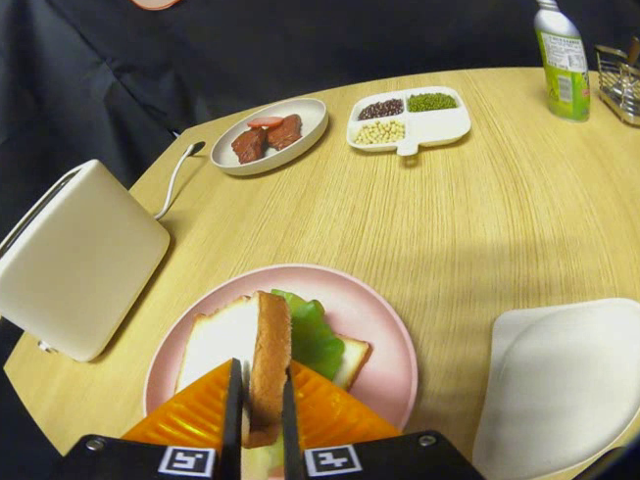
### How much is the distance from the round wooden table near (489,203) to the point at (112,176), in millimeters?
I'd say 392 millimeters.

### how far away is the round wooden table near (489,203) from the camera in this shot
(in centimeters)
26 centimeters.

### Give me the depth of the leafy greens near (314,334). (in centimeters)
Around 19 centimeters.

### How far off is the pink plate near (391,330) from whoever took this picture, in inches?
Approximately 8 inches.

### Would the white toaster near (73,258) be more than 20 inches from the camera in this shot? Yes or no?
No

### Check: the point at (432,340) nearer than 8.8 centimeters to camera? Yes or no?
No

